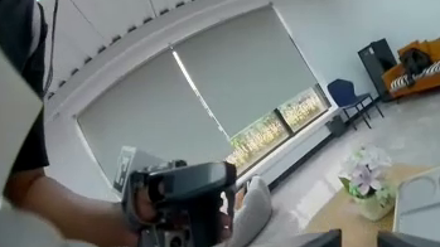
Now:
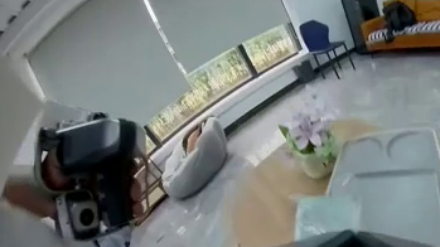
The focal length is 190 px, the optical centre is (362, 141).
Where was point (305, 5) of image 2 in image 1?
[329, 67]
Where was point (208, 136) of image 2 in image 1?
[254, 193]
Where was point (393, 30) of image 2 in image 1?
[413, 75]
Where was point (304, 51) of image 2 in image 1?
[334, 107]
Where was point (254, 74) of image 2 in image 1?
[290, 134]
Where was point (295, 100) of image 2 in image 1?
[332, 153]
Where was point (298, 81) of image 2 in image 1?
[331, 135]
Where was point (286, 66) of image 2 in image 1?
[319, 122]
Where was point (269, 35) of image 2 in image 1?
[299, 97]
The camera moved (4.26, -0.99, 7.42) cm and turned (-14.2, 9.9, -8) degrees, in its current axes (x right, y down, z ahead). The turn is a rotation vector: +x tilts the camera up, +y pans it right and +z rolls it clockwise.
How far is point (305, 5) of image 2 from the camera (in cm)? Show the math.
In image 1: (329, 67)
Lens distortion: too large to triangulate
Depth ≈ 268.6 cm
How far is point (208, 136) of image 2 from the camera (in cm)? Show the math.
In image 1: (254, 193)
Lens distortion: too large to triangulate
Depth ≈ 163.7 cm
